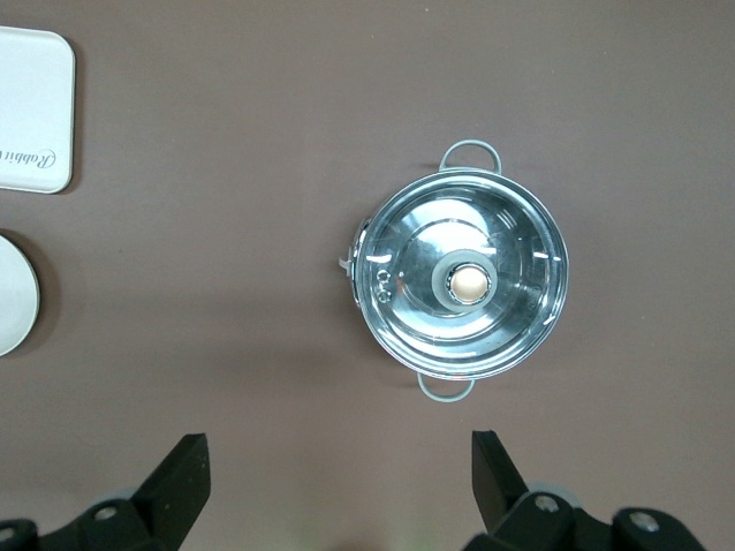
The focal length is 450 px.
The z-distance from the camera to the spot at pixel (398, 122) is 61.6 centimetres.
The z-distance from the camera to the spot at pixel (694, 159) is 60.4 centimetres.
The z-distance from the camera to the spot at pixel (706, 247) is 61.7 centimetres.
